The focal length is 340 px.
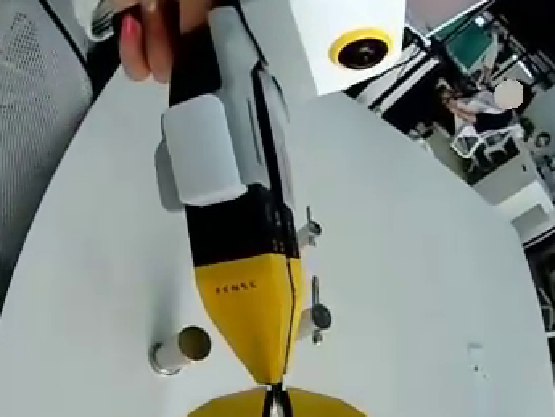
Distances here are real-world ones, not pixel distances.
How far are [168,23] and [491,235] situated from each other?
0.876 meters

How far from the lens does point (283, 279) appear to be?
102mm

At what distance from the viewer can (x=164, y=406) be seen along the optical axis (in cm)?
19.6

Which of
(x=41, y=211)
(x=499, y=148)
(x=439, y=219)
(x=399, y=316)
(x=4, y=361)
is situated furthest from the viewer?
(x=499, y=148)

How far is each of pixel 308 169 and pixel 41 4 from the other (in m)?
0.351

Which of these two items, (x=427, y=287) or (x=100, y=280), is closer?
(x=100, y=280)

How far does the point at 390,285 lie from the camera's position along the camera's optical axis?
401mm

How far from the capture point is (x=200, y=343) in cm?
17.4

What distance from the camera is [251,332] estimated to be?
0.098 meters

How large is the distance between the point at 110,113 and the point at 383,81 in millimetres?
1957

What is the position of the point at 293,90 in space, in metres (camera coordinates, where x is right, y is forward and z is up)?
(0.008, 0.156, 0.056)

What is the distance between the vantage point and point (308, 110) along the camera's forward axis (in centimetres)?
51.3

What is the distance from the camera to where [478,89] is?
6.793ft

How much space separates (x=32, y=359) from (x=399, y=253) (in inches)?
17.17

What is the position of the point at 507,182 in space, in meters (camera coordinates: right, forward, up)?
(2.357, 2.923, 0.317)

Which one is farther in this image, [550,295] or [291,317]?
[550,295]

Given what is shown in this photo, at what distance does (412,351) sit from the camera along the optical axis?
364 millimetres

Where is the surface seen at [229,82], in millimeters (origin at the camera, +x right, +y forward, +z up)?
(-15, 103, 40)

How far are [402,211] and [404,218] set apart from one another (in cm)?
1.3

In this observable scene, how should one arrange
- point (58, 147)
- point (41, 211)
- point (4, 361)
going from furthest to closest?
point (58, 147) → point (41, 211) → point (4, 361)

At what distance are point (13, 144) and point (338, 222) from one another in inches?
13.80

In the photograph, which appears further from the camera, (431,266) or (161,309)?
(431,266)

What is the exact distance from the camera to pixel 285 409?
0.295 feet
